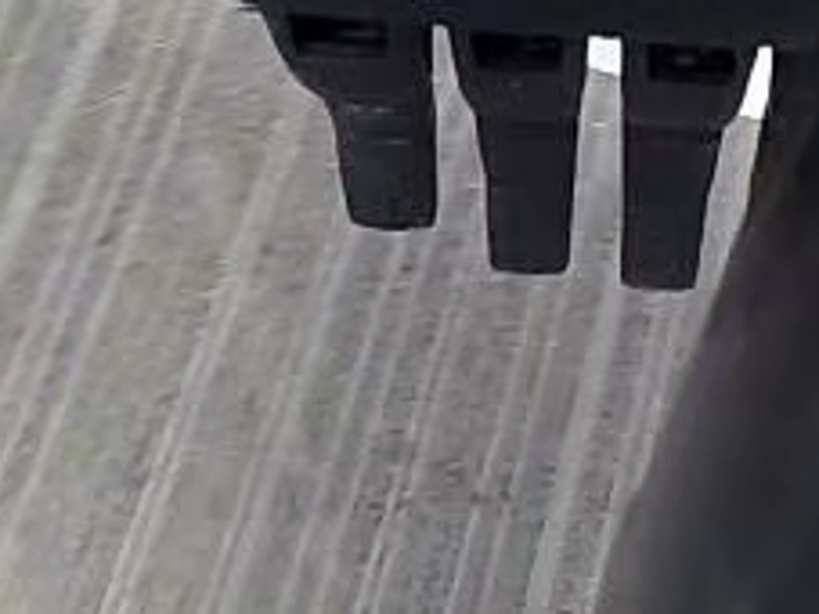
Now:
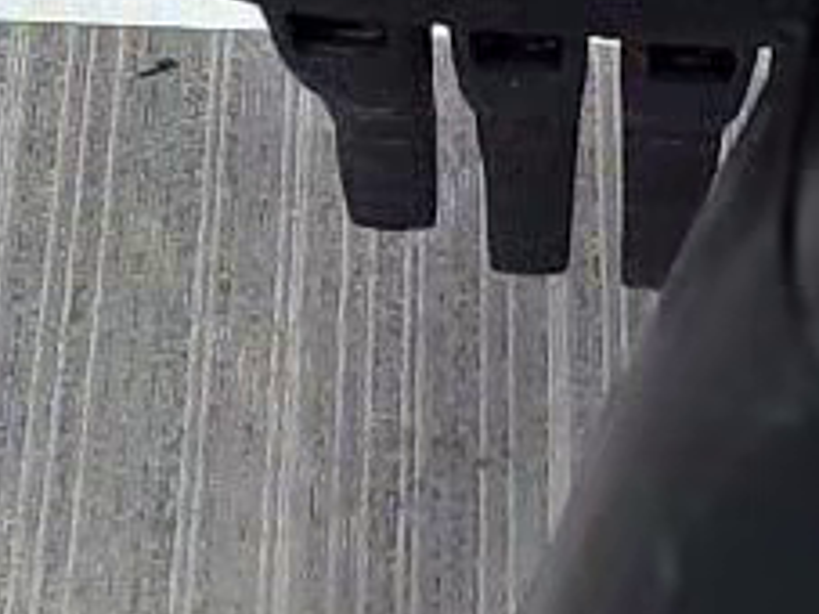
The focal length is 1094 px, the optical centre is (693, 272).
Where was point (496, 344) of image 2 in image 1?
[523, 380]
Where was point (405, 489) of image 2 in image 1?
[393, 506]
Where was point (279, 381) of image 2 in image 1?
[294, 360]
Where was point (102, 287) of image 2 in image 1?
[143, 214]
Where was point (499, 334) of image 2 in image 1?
[530, 370]
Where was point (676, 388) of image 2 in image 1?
on the gripper
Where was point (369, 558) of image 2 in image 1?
[338, 570]
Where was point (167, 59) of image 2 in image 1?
hidden
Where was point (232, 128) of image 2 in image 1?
hidden
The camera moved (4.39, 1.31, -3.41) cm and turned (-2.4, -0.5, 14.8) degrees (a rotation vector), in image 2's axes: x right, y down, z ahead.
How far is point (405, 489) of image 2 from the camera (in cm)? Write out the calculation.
Match in image 1: (393, 506)
Lens distortion: small
Corrected for the turn = (393, 506) rotated by (2.4, 0.5, -14.8) degrees = (469, 525)
Parallax in x = 469 - 405 = 64 px
Pixels from centre = 469 - 693 = -224 px
Depth = (focal length * move right - pixels from centre * move ahead) / parallax = (1094 * 4.39 - (-224) * (-3.41)) / 64 = (4802.66 - 763.84) / 64 = 4038.82 / 64 = 63.1 cm
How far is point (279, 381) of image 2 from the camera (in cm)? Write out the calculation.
Match in image 1: (294, 360)
Lens distortion: small
Corrected for the turn = (294, 360) rotated by (2.4, 0.5, -14.8) degrees = (336, 411)
Parallax in x = 336 - 279 = 57 px
Pixels from centre = 336 - 693 = -357 px
Depth = (focal length * move right - pixels from centre * move ahead) / parallax = (1094 * 4.39 - (-357) * (-3.41)) / 57 = (4802.66 - 1217.37) / 57 = 3585.29 / 57 = 62.9 cm
